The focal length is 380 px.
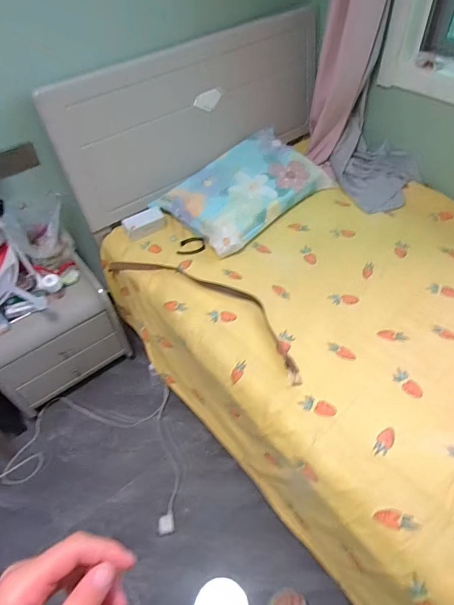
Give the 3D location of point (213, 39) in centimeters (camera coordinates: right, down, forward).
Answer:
(-4.8, -94.1, 137.2)

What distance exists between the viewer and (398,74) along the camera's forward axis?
1453mm

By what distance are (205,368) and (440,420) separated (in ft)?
2.10

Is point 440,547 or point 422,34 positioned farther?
point 422,34

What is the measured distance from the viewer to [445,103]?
136.9 centimetres

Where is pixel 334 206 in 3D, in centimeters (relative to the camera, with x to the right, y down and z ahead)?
(41.7, -37.4, 149.4)

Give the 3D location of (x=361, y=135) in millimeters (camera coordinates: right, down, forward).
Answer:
(581, -723, 1660)

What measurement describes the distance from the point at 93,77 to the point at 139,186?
0.39 metres

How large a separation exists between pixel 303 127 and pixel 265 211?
62.4cm

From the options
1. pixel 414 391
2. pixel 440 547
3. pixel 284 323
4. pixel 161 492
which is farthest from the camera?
pixel 161 492

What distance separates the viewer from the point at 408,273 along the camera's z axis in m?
1.28

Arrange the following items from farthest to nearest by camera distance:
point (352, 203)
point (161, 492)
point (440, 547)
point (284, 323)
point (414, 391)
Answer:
point (352, 203) → point (161, 492) → point (284, 323) → point (414, 391) → point (440, 547)

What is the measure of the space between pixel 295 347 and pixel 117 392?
0.88 metres

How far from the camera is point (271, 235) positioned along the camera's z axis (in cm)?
142.5

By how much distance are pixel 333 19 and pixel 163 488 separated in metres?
1.71

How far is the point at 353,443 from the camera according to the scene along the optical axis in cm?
91.0

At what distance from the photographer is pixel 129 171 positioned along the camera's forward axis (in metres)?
1.44

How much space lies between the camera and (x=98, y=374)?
1.56 meters

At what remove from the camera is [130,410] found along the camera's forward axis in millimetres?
1674

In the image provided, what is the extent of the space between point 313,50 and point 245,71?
1.245 ft

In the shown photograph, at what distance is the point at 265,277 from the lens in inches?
51.86

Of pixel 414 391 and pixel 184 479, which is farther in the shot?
pixel 184 479

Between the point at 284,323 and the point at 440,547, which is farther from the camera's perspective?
the point at 284,323
